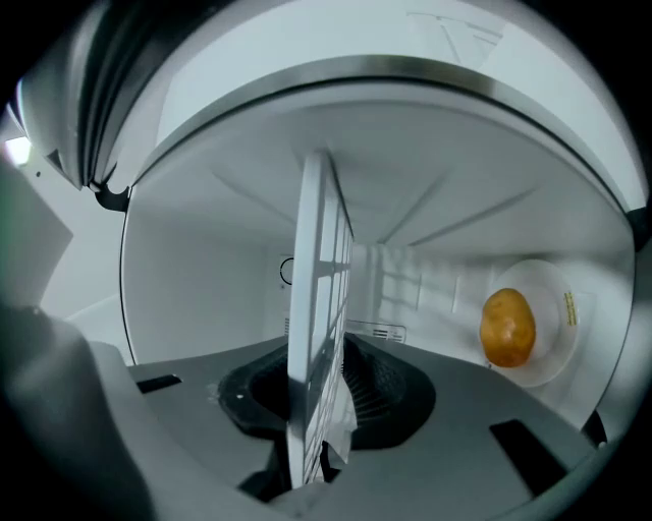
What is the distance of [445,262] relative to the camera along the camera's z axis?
197mm

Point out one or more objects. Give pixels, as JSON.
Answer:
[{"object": "yellow-orange fruit", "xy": [508, 327]}, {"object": "shelf", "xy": [318, 337]}, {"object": "plate", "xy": [555, 327]}]

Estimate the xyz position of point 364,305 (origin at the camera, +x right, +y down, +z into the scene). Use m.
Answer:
(0.058, 0.072, 0.228)

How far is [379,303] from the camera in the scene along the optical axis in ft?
0.732

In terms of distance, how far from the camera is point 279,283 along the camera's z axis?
262mm

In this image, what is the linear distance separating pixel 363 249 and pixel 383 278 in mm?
53

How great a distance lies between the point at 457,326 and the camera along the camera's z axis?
0.189 m

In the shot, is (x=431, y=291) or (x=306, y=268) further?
(x=431, y=291)

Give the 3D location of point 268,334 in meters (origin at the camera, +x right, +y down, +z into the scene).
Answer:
(-0.110, 0.143, 0.264)

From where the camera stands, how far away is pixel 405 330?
21.3 cm

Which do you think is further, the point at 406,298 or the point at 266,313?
the point at 266,313

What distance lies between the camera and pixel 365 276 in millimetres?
228

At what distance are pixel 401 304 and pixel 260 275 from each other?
0.240 meters

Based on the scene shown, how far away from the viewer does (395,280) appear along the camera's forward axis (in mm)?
218

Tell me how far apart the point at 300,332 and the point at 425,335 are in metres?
0.241

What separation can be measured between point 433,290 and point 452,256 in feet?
0.193

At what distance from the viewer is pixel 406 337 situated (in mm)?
212
